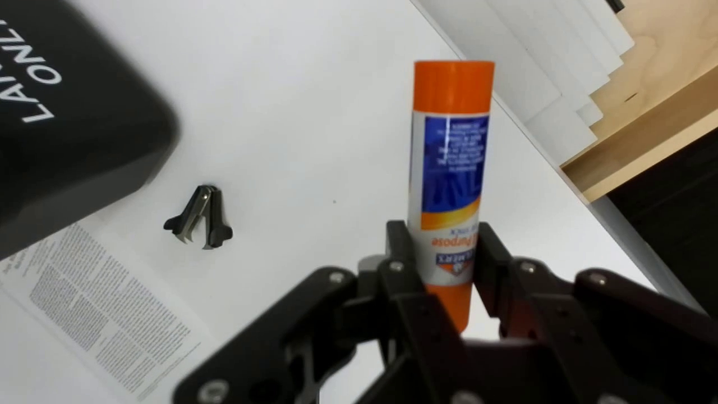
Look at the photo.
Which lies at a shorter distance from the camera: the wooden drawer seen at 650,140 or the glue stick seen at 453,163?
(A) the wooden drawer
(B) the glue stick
B
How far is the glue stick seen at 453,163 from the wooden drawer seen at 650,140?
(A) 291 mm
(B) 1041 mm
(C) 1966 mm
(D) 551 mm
A
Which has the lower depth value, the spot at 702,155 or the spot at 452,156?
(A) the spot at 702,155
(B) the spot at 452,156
B
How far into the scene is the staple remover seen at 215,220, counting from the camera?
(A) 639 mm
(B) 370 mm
B
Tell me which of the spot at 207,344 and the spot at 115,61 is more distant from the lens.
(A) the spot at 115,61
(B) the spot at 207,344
B
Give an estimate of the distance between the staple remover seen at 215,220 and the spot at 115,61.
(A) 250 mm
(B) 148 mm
B
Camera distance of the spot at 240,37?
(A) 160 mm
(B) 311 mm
B
